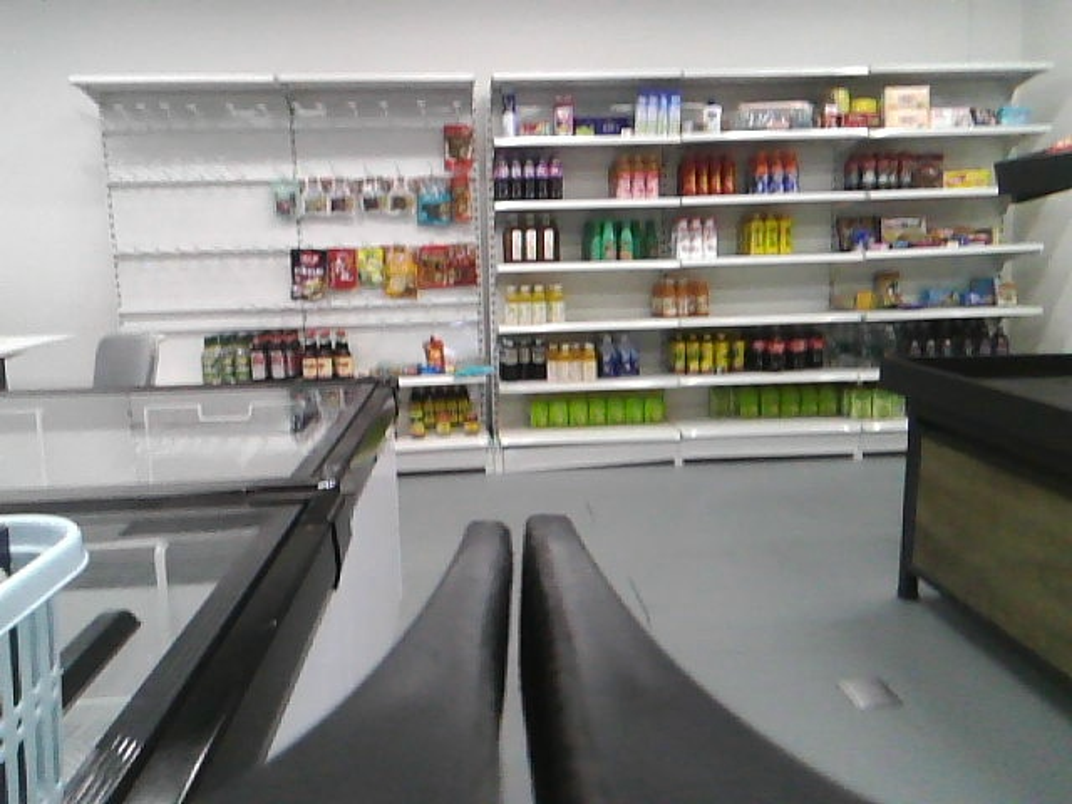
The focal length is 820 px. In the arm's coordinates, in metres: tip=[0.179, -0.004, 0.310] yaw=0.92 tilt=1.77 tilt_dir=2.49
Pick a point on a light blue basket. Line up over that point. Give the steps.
Light blue basket: pixel (36, 645)
Going straight down, the gripper lands: below the image
Offset right in the image ≈ -0.231 m
Offset up in the image ≈ 0.270 m
Image right, in the arm's axes = (cos(yaw), sin(yaw)) = (cos(0.92), sin(0.92)) = (0.606, 0.796)
Image up, in the arm's axes = (-sin(yaw), cos(yaw)) = (-0.796, 0.606)
Move = offset right * image right + offset up * image up = -0.231 * (0.606, 0.796) + 0.270 * (-0.796, 0.606) = (-0.355, -0.020) m
New position = tip + move = (0.179, -0.004) + (-0.355, -0.020) = (-0.176, -0.024) m
Distance to move = sqrt((-0.355)^2 + (-0.020)^2) = 0.356 m
Already lined up (within 0.02 m)? 0.356 >= 0.02, so no
